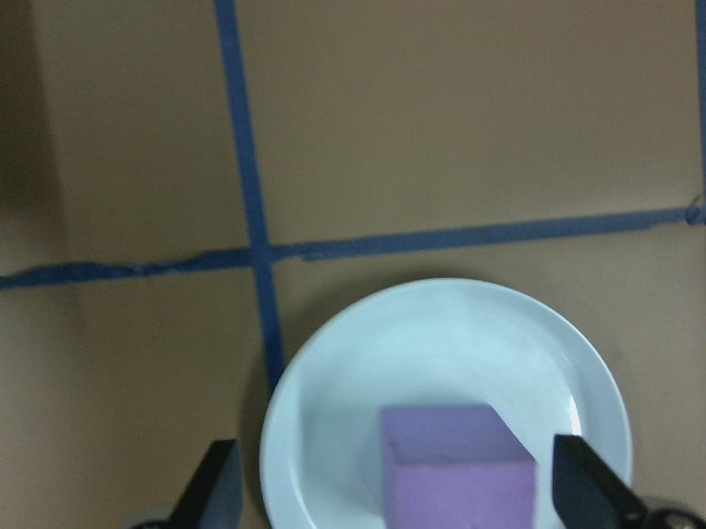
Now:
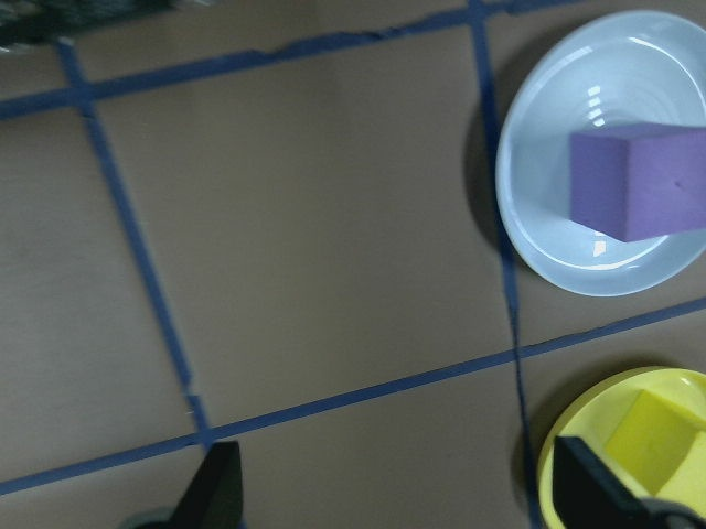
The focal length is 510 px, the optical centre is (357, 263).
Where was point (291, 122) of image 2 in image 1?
[25, 359]
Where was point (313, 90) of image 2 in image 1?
[54, 325]
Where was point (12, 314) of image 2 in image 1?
out of view
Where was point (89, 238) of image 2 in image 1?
out of view
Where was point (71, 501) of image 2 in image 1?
out of view
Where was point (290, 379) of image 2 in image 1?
out of view
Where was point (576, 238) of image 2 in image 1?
out of view
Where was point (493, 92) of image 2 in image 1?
[285, 344]
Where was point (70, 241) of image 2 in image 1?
out of view
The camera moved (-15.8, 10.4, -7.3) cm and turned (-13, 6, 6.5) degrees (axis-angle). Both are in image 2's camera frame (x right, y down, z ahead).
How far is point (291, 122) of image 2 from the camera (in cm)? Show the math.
Match in image 1: (25, 359)
Lens distortion: small
With the camera's turn undone = (25, 359) rotated by (13, -6, -6.5) degrees = (-39, 287)
Parallax in x = -39 - 291 = -330 px
Pixels from centre = -39 - 357 = -396 px
Depth = (focal length * move right - pixels from centre * move ahead) / parallax = (510 * (-15.8) - (-396) * (-7.3)) / (-330) = (-8058 - 2890.8) / (-330) = -10948.8 / (-330) = 33.2 cm
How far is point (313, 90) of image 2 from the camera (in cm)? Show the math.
Match in image 1: (54, 325)
Lens distortion: small
With the camera's turn undone = (54, 325) rotated by (13, -6, -6.5) degrees = (-17, 248)
Parallax in x = -17 - 313 = -330 px
Pixels from centre = -17 - 357 = -374 px
Depth = (focal length * move right - pixels from centre * move ahead) / parallax = (510 * (-15.8) - (-374) * (-7.3)) / (-330) = (-8058 - 2730.2) / (-330) = -10788.2 / (-330) = 32.7 cm
